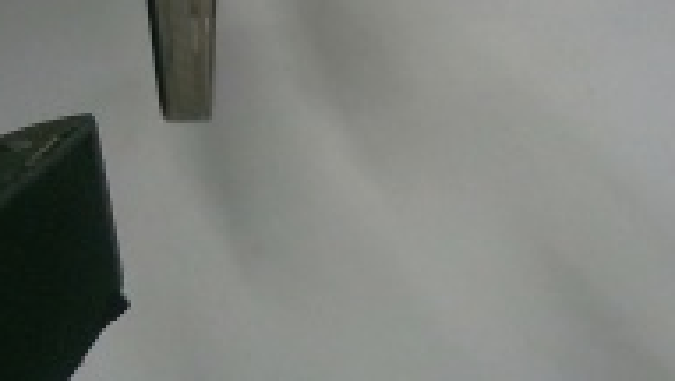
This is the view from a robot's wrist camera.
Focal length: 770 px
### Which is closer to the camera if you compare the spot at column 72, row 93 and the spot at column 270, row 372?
The spot at column 270, row 372

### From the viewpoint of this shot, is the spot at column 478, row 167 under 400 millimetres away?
Yes

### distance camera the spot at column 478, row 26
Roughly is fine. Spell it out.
Two hundred twenty-three millimetres

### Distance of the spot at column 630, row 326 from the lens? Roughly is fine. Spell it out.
One hundred seventy-one millimetres

